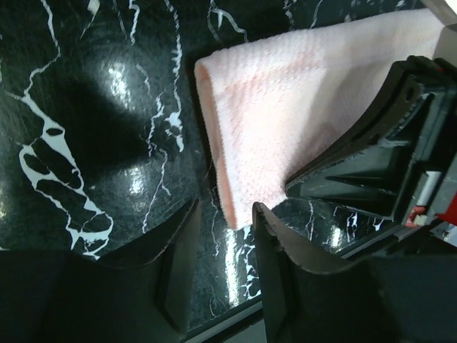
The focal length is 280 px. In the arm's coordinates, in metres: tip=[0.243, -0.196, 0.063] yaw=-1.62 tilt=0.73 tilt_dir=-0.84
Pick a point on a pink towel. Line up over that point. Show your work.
Pink towel: at (281, 96)
Where the gripper would land: (183, 175)
Offset right in the picture ≈ 0.064 m
Offset up in the picture ≈ 0.053 m
Picture right, in the arm's axes = (cos(yaw), sin(yaw)) = (cos(-1.62), sin(-1.62)) = (-0.049, -0.999)
Picture up, in the arm's axes = (-sin(yaw), cos(yaw)) = (0.999, -0.049)
Move = offset right * picture right + offset up * picture up = 0.064 * (-0.049, -0.999) + 0.053 * (0.999, -0.049) = (0.050, -0.067) m
New position = tip + move = (0.243, -0.196) + (0.050, -0.067) = (0.293, -0.263) m
Distance to move = sqrt(0.050^2 + (-0.067)^2) = 0.084 m
Lined up to begin with (within 0.02 m)? 0.084 >= 0.02, so no
